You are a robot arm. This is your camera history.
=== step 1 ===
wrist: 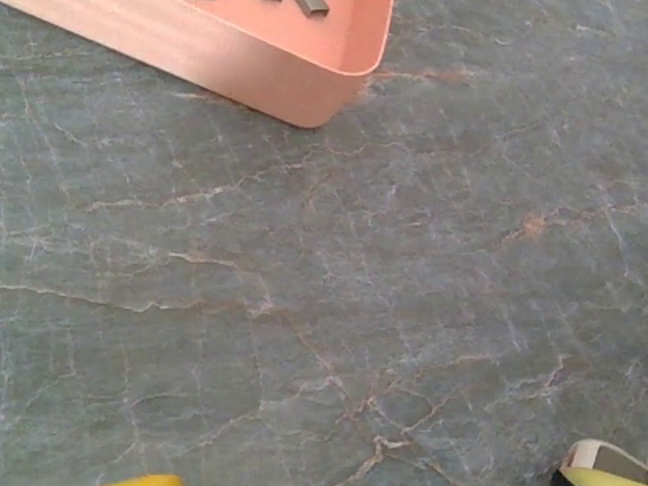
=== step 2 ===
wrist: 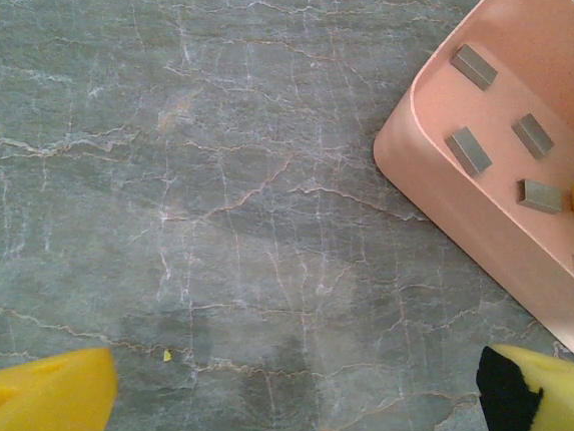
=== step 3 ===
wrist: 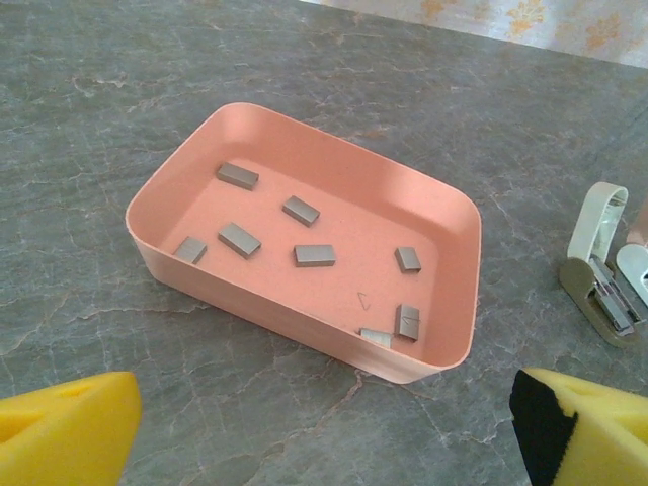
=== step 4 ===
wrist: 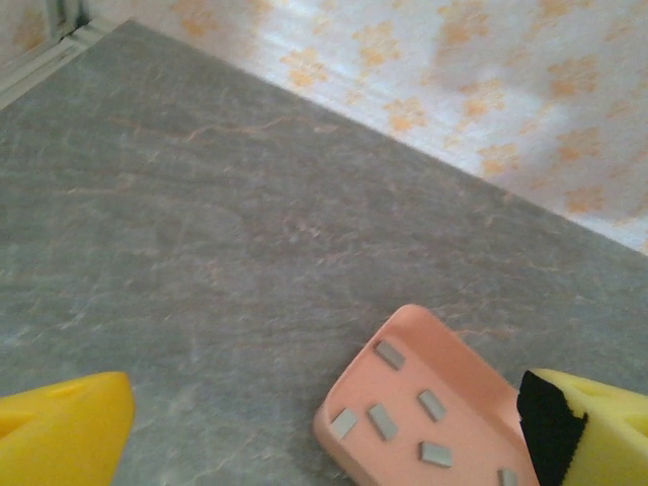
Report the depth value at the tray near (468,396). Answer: 0.331 m
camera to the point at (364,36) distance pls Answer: 0.455 m
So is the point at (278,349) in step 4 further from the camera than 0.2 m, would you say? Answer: yep
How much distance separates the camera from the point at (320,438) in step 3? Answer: 0.192 m
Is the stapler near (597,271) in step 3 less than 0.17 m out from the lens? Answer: nope
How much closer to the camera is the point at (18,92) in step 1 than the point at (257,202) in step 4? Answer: 0.140 m
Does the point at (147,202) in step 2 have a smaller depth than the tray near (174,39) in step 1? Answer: yep
